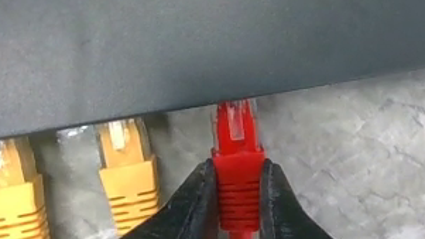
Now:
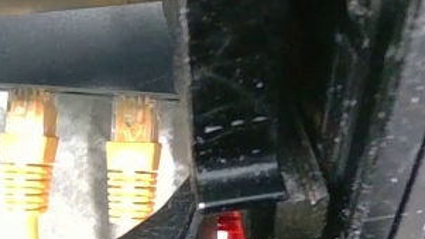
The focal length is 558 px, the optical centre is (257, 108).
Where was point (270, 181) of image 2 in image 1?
moved
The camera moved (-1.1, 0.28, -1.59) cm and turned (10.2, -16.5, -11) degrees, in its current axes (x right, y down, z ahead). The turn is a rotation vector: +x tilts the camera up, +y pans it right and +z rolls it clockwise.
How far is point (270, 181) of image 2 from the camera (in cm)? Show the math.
Match in image 1: it moved, so can't triangulate
Depth ≈ 6.7 cm
